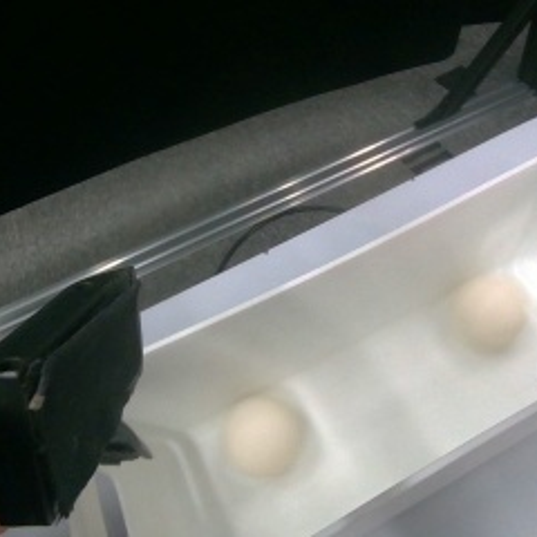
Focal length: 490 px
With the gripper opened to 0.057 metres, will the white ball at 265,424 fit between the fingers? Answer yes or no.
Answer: yes
